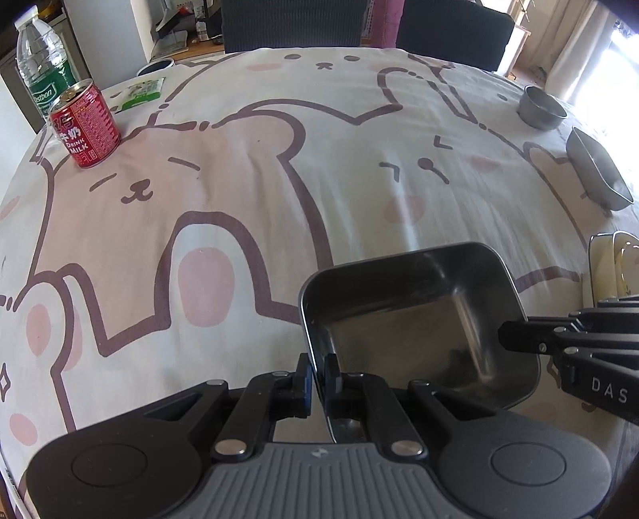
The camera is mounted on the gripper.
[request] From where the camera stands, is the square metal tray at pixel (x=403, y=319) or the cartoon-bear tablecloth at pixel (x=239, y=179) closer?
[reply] square metal tray
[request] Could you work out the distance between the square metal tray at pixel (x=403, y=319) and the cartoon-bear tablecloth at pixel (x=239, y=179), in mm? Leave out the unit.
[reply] 177
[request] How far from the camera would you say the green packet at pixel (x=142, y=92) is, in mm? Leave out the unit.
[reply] 298
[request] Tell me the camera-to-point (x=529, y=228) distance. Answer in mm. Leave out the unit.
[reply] 245
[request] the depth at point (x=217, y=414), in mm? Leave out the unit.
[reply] 80
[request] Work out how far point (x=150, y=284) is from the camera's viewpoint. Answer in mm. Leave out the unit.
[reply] 201
